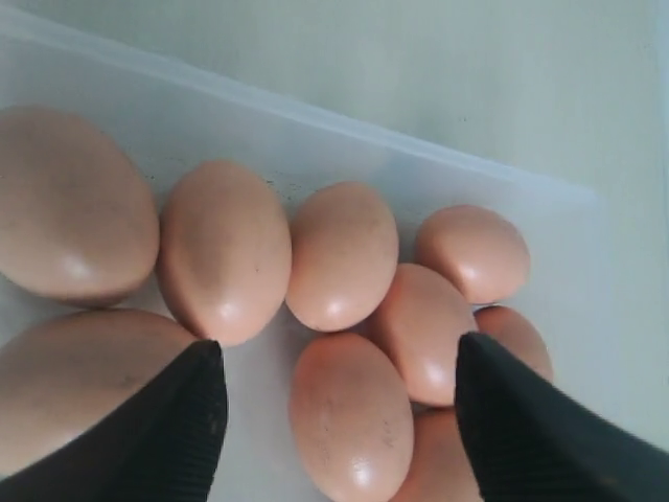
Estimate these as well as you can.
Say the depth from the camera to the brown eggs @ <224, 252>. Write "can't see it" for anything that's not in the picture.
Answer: 146 mm
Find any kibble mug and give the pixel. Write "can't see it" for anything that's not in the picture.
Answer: can't see it
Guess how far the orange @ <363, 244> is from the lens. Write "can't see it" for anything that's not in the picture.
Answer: can't see it
